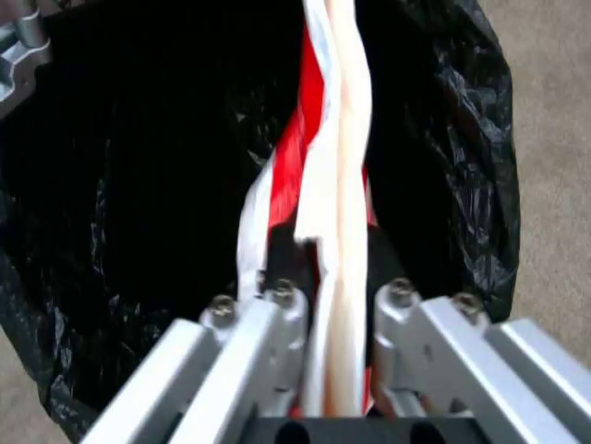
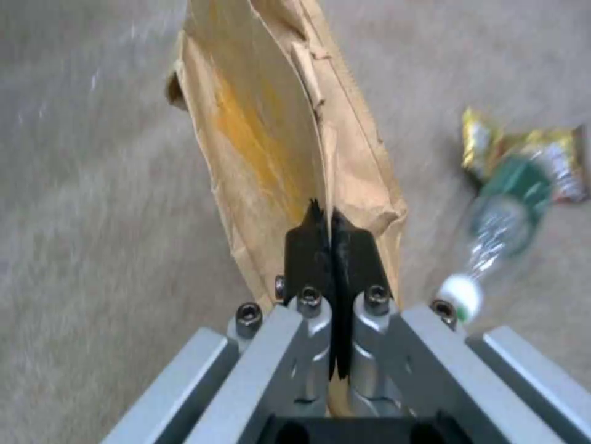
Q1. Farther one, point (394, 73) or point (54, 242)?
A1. point (394, 73)

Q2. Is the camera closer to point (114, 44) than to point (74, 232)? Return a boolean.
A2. false

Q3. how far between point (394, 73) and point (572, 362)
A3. 30.3 centimetres

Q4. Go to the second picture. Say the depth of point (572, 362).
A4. 28.2 centimetres

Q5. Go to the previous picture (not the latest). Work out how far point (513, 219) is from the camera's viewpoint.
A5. 14.1 centimetres

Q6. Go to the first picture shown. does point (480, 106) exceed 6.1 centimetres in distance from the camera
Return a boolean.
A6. true

